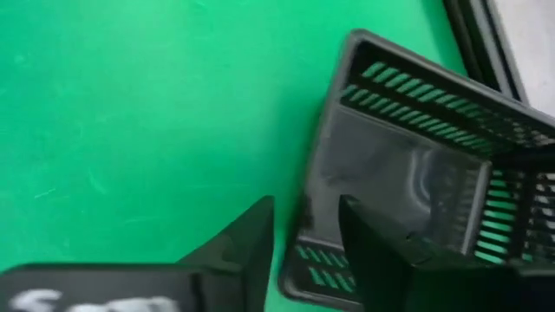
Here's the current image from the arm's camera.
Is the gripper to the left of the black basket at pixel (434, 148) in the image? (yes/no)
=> yes
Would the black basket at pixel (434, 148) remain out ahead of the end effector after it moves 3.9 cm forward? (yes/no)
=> yes
